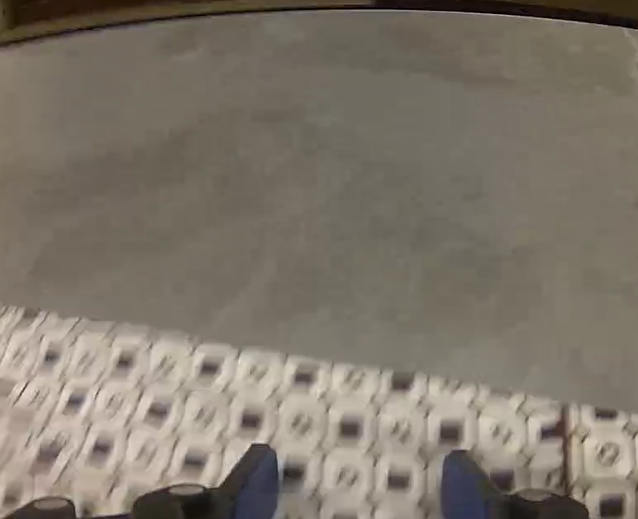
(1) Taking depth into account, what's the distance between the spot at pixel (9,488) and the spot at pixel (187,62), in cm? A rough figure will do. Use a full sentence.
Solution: The real-world distance between the spot at pixel (9,488) and the spot at pixel (187,62) is approximately 29 centimetres.
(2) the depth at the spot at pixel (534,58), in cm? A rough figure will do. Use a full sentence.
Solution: From the lens, the spot at pixel (534,58) is about 38 centimetres away.
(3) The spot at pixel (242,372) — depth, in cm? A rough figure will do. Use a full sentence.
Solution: From where the picture was taken, the spot at pixel (242,372) is about 19 centimetres away.
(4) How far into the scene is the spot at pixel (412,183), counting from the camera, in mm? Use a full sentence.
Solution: From the lens, the spot at pixel (412,183) is about 265 millimetres away.
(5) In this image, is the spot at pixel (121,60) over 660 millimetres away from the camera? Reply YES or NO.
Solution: NO
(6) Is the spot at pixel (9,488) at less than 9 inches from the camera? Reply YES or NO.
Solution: YES
